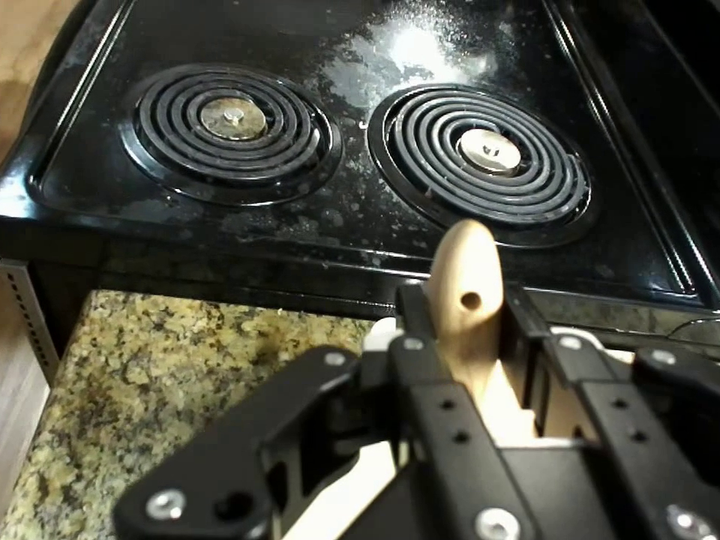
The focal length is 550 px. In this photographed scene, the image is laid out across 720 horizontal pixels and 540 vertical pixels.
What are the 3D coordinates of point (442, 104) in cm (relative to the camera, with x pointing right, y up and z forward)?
(8.3, 16.6, 55.2)

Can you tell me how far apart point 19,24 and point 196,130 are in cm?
201.2

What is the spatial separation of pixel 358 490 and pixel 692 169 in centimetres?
42.3

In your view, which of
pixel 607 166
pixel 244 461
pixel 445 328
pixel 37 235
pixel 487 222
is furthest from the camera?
pixel 607 166

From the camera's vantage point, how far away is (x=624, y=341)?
0.478 metres

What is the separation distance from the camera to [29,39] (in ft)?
6.304

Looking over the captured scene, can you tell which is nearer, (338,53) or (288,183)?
(288,183)

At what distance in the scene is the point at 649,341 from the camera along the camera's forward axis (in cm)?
47.9

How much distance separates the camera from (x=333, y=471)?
119 mm

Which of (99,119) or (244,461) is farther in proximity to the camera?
(99,119)

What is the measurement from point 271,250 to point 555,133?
1.132 ft

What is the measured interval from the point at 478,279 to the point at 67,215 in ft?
1.039

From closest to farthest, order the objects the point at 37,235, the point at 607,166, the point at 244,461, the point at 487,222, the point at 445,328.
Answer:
the point at 244,461 → the point at 445,328 → the point at 37,235 → the point at 487,222 → the point at 607,166

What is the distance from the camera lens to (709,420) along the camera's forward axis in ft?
0.355

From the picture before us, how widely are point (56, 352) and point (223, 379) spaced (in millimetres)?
195

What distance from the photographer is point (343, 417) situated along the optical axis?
0.388 ft

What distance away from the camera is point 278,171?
437 millimetres

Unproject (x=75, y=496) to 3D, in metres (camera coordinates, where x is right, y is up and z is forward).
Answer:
(-0.165, -0.132, 0.320)

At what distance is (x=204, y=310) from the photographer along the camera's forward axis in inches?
16.40

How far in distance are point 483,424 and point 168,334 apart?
34.4cm

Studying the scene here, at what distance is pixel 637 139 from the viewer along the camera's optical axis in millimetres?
581

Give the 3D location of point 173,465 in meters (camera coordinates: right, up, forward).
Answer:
(-0.030, -0.032, 0.089)

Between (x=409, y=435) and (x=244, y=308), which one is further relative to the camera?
(x=244, y=308)
